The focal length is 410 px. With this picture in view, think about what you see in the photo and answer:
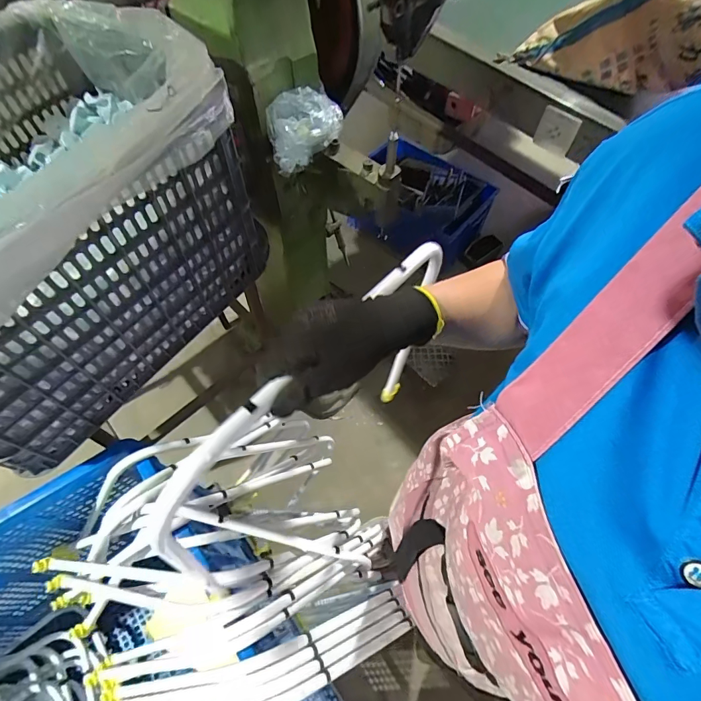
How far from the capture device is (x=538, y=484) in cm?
19.6

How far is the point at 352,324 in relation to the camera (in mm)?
323

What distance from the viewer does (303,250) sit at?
4.095 feet

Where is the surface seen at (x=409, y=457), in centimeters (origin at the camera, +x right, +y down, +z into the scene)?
(21.3, 38.5, 146.8)

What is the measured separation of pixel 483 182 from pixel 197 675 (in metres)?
1.85

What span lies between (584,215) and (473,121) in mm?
2599

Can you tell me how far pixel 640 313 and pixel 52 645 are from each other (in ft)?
4.55

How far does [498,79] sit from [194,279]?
87.5cm

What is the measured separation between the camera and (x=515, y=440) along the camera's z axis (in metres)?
0.21

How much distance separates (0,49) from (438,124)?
2.02 m

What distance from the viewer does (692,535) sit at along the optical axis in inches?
6.43

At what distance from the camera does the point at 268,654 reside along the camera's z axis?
59.3 centimetres

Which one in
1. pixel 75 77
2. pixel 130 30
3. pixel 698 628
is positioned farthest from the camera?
pixel 75 77

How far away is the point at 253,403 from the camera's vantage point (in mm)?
321

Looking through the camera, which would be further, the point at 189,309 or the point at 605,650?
the point at 189,309

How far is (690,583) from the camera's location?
160 mm

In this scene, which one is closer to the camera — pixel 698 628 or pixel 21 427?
pixel 698 628

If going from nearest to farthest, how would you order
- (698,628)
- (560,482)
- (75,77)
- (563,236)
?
(698,628) < (560,482) < (563,236) < (75,77)

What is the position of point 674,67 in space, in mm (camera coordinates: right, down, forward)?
(661, -578, 833)

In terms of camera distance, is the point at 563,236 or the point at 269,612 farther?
the point at 269,612

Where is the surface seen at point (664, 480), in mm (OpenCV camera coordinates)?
(129, 53, 167)

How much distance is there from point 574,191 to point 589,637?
24.0 centimetres

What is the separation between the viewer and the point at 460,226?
1.71 metres
